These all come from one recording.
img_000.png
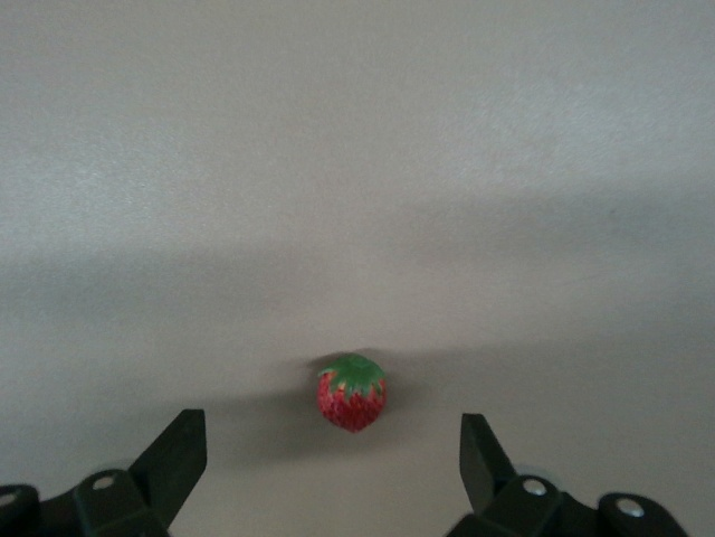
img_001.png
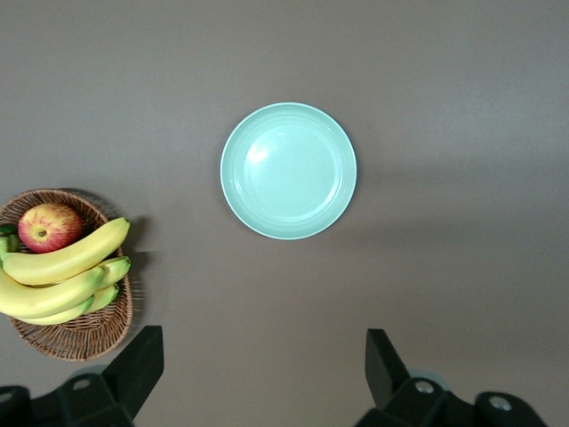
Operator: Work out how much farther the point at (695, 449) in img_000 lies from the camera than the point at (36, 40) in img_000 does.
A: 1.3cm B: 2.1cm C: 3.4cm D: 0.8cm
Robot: C
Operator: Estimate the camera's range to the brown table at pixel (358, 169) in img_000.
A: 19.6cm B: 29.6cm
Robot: A
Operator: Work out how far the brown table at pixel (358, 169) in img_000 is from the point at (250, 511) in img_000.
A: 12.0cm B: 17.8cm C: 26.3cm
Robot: B
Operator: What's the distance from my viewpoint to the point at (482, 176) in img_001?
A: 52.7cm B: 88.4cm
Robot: A
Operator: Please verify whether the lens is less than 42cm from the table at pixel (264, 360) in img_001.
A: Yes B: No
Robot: B
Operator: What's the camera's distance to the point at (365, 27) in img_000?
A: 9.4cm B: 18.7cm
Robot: B
